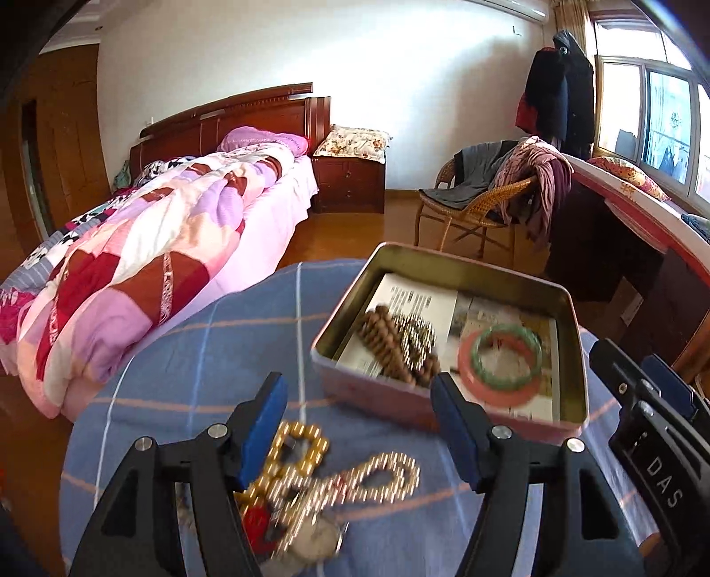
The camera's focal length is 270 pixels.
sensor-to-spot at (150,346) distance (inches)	8.4
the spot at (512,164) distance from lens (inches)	32.3
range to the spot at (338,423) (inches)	7.2
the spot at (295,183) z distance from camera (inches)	55.7
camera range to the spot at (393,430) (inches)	7.0
